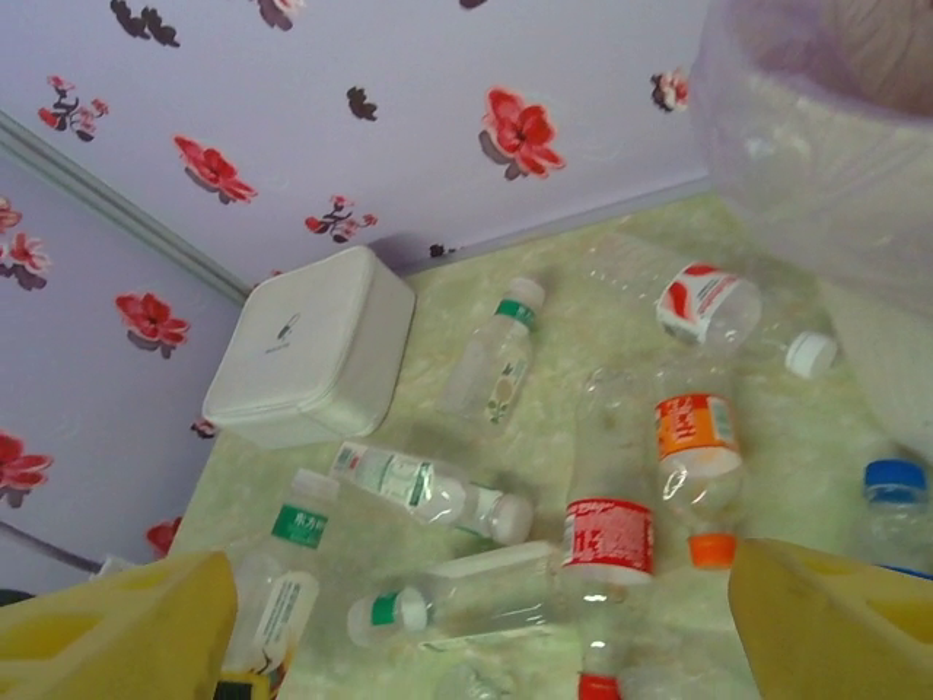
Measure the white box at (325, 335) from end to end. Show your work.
Actual size ≈ 27.7 cm
Edges: (278, 446), (363, 246)
Size in the image = √((363 - 278)² + (446 - 246)²) = 217 px
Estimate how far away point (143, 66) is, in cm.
62.6
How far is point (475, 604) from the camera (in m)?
0.474
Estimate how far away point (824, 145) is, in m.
0.158
